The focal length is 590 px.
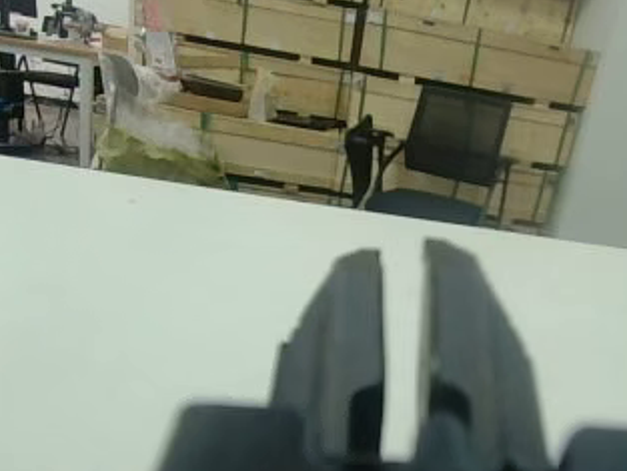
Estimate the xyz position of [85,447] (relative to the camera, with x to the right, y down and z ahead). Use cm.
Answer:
(-8.8, 8.3, 23.5)

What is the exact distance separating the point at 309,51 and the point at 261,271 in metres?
2.500

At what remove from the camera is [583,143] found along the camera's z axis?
2.449 meters

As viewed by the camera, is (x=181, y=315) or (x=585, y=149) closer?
(x=181, y=315)

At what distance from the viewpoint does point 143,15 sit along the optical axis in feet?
9.232

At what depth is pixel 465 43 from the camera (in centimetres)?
266.5

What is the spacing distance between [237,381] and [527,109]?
2.628 metres

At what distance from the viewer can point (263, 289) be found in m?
0.419

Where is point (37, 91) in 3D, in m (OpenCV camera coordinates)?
(-1.609, -0.832, 3.874)

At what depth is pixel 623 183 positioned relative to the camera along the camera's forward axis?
2.415m

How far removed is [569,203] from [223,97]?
1.619 metres

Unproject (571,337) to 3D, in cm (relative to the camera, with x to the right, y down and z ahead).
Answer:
(18.2, 7.1, 39.4)

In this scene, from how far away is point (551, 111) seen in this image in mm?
2631

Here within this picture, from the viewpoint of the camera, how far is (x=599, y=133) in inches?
94.99

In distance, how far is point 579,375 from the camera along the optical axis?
33.7 cm

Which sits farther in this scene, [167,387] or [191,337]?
[191,337]

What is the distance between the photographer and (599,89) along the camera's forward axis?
238.4 centimetres

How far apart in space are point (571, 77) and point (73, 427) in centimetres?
277.5

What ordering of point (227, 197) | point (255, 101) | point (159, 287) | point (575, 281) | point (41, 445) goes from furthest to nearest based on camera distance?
point (255, 101), point (227, 197), point (575, 281), point (159, 287), point (41, 445)

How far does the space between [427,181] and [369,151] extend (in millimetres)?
339

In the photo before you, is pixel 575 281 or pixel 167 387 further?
pixel 575 281

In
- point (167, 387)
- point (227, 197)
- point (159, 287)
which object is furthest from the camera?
point (227, 197)

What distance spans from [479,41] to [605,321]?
245.7 centimetres
